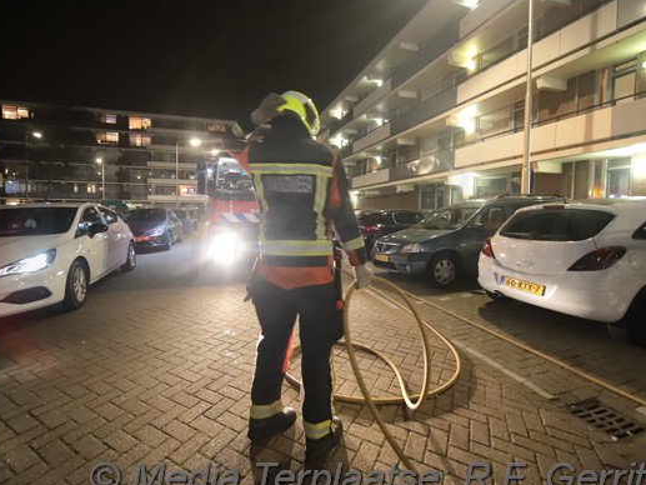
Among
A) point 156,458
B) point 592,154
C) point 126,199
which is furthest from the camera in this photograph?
point 126,199

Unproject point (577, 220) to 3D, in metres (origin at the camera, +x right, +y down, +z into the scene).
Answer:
(3.09, -0.28, 4.43)

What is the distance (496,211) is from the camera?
751 centimetres

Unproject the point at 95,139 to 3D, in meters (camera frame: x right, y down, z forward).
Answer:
(-33.85, -15.37, 51.19)

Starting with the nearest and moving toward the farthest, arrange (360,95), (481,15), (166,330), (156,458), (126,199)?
1. (156,458)
2. (166,330)
3. (481,15)
4. (360,95)
5. (126,199)

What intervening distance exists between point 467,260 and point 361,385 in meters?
5.50

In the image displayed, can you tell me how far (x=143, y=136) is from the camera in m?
54.4

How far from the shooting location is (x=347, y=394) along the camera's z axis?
9.76 ft

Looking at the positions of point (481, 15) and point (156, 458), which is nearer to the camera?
point (156, 458)

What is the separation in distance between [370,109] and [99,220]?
81.0 feet

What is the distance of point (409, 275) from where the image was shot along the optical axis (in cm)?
816

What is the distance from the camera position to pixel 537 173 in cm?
1427

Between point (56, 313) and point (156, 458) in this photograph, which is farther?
point (56, 313)

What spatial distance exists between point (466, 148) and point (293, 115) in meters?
16.5

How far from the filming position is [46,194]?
47.2 meters

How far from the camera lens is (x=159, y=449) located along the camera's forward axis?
2271 millimetres

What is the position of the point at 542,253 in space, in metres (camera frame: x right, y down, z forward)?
(2.58, 0.12, 4.30)

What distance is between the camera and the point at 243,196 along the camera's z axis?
926cm

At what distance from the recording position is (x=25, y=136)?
1847 inches

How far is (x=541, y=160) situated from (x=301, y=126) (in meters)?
14.1

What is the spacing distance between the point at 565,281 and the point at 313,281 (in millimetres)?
3336

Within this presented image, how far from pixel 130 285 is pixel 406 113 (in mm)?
19944

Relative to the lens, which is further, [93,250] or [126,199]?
[126,199]
